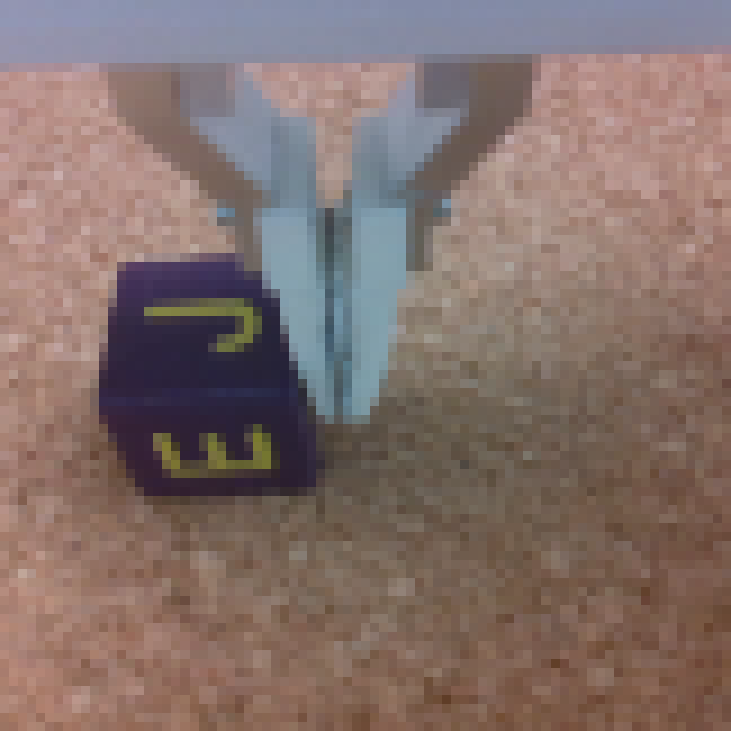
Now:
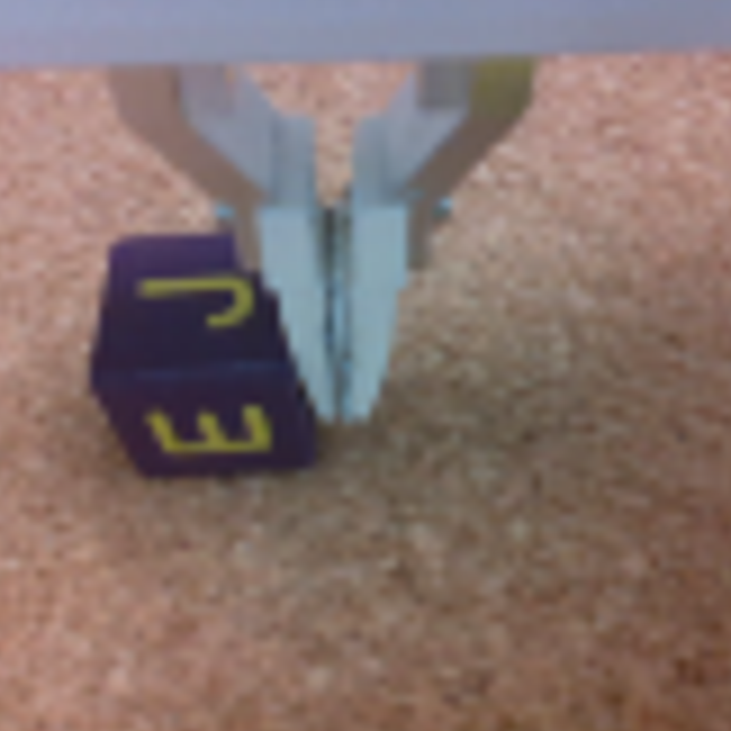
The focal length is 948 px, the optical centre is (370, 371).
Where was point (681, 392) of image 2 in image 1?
[481, 421]
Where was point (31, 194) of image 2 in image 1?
out of view
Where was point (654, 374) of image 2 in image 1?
[458, 403]
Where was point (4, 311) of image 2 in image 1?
out of view
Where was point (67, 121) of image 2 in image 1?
out of view
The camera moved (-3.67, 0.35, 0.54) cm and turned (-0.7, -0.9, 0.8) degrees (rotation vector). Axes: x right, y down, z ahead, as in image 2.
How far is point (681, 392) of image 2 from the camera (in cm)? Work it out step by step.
In image 1: (481, 421)
Lens distortion: small
With the camera's turn undone = (481, 421) rotated by (0.7, 0.9, -0.8) degrees = (497, 408)
Shift in x = 497 − 681 = -184 px
Pixels from centre = 497 − 370 = 127 px
Depth = (focal length × move right − pixels from centre × move ahead) / shift = (948 × (-3.67) − 127 × 0.54) / (-184) = (-3479.16 − 68.58) / (-184) = -3547.74 / (-184) = 19.3 cm
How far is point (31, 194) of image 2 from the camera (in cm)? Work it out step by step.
In image 1: out of view, so can't triangulate
Depth ≈ 24.2 cm
